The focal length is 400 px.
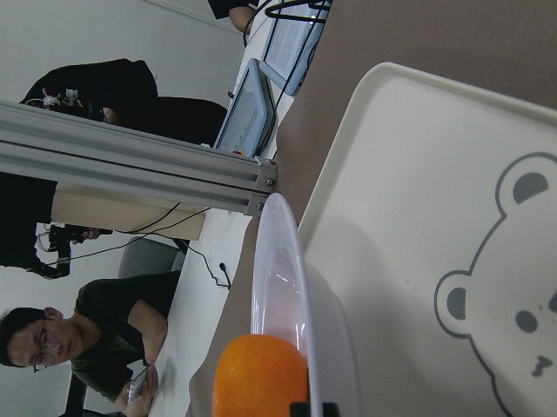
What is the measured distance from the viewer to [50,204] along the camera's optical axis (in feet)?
3.348

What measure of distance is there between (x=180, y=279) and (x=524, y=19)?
124.0cm

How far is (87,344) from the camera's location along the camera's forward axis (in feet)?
4.379

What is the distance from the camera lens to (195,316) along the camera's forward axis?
3.520 ft

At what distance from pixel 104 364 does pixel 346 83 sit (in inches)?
54.82

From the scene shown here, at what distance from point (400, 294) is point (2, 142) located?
14.47 inches

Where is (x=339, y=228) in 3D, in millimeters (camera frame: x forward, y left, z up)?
(336, -51, -18)

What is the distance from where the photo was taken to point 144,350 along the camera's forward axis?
1.417m

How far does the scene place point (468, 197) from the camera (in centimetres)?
22.5

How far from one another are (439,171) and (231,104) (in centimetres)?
77.1

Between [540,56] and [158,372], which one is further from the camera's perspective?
[158,372]

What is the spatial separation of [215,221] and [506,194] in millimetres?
888

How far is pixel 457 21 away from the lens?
257 millimetres

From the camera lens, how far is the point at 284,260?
0.923 ft

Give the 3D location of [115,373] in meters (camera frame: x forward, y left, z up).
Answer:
(1.392, 0.567, -0.581)

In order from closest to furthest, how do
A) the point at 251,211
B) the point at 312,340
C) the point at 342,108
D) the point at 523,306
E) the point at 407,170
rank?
the point at 312,340, the point at 523,306, the point at 407,170, the point at 342,108, the point at 251,211

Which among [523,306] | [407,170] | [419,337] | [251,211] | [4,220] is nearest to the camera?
[523,306]

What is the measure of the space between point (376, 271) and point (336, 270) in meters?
0.051

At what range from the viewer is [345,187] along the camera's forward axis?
1.110ft

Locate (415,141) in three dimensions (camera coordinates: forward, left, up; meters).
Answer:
(0.271, -0.092, 0.045)

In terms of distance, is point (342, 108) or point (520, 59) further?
point (342, 108)

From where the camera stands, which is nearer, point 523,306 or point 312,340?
point 312,340

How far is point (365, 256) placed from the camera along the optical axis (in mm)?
300
